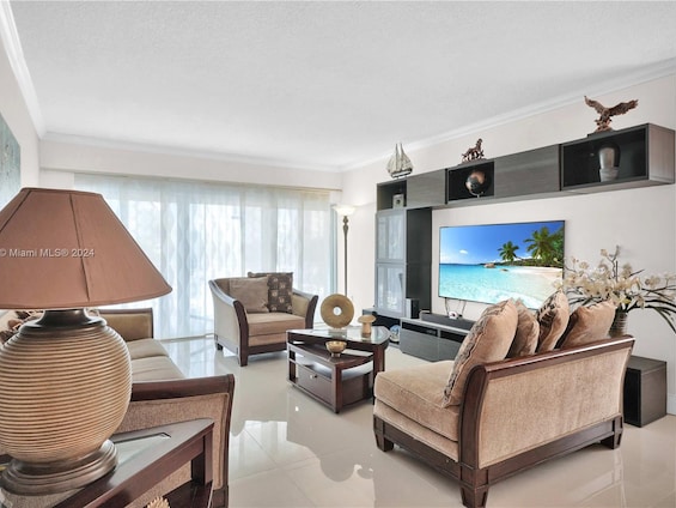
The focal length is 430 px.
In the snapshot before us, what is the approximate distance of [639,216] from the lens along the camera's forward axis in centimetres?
326

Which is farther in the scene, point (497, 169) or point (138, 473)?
point (497, 169)

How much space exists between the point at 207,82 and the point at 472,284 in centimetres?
315

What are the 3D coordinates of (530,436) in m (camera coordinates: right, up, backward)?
(0.95, -0.90, -2.15)

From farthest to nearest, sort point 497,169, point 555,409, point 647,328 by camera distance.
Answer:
point 497,169, point 647,328, point 555,409

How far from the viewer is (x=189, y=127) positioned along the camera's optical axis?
14.8 feet

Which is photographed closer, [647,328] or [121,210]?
[647,328]

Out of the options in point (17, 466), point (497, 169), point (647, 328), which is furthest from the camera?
point (497, 169)

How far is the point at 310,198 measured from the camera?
6505 mm

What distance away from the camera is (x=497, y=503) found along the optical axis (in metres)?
2.03

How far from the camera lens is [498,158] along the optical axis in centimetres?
394

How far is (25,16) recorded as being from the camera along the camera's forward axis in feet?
7.79

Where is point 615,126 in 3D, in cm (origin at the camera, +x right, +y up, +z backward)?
(214, 99, -340)

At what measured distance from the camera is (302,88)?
3.45m

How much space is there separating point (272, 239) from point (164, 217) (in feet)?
4.87

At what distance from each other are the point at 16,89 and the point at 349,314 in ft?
10.0

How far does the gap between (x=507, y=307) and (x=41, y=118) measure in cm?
458

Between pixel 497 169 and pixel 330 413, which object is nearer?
pixel 330 413

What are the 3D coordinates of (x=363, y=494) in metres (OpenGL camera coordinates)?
(0.12, -1.16, -2.08)

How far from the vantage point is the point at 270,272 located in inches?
220

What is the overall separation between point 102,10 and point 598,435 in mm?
3670

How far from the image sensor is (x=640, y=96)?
3.27m

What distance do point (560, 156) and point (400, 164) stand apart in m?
1.80
